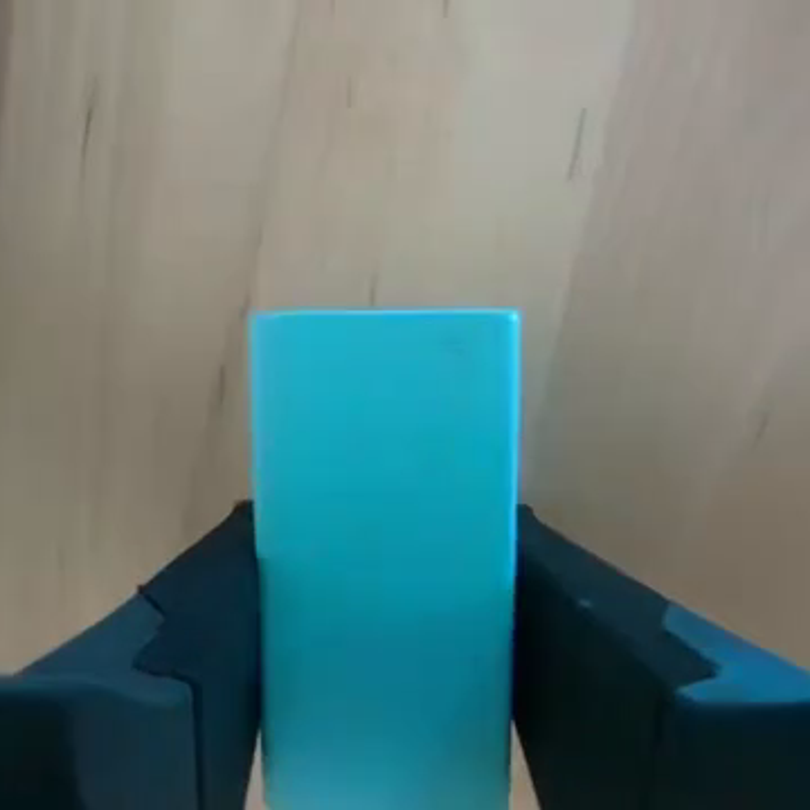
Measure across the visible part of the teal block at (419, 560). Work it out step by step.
True size ≈ 2.8 cm
Opposite edges: (259, 560), (514, 560)
Apparent size = 514 − 259 = 255 px
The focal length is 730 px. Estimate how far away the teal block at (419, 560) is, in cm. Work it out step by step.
Depth = focal length × true size ÷ apparent size = 730 × 2.8 ÷ 255 = 8.0 cm
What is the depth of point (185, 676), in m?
0.06
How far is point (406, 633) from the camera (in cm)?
8.1
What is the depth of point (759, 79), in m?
0.09
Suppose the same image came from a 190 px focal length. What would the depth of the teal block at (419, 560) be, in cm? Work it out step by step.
Depth = focal length × true size ÷ apparent size = 190 × 2.8 ÷ 255 = 2.1 cm
